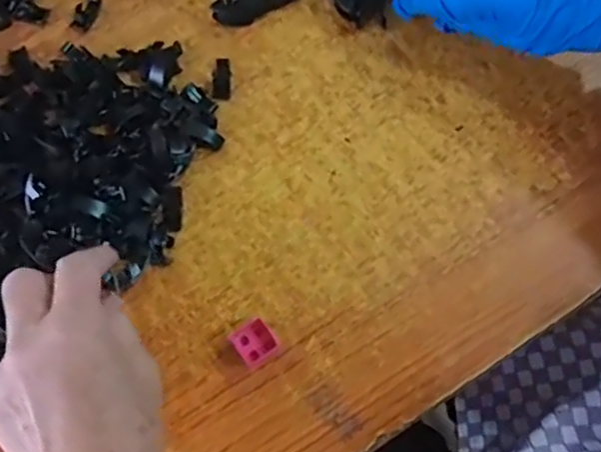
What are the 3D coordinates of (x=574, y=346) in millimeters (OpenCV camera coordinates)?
(194, 85, 441)

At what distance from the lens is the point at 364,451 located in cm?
34.3

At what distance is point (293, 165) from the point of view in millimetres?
386

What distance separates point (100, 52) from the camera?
0.401m

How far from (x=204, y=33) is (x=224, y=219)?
0.428 feet

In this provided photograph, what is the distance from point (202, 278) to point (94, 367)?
10.2cm

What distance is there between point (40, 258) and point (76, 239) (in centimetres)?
2.2

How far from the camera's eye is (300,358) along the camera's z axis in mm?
354

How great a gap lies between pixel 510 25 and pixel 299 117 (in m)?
0.136

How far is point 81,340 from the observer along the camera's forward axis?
0.277 meters

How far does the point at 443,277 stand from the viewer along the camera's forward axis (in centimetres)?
36.6

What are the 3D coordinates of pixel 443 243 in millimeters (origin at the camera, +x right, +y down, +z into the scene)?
(86, 10, 372)

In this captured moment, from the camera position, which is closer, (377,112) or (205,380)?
(205,380)

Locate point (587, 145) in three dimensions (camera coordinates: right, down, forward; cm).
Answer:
(17.9, -5.0, 38.5)

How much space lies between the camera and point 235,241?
37.4cm

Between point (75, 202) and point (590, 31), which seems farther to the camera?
point (75, 202)

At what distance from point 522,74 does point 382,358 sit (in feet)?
0.666

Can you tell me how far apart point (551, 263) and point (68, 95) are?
1.020 feet

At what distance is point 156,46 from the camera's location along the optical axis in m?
0.400

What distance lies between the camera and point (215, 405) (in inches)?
13.69
